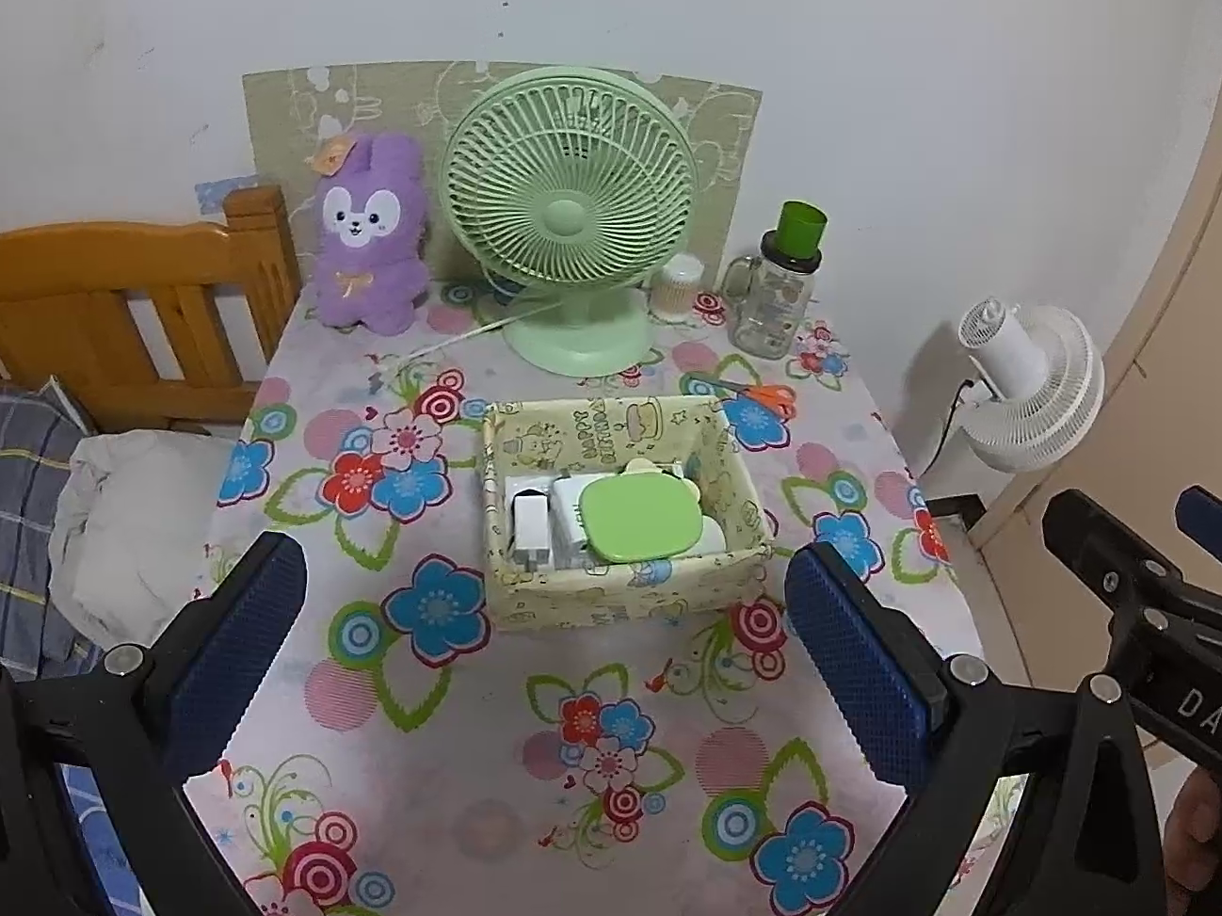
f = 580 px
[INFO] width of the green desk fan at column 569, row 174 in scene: 0.214 meters
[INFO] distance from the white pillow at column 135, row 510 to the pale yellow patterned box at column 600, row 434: 0.499 meters
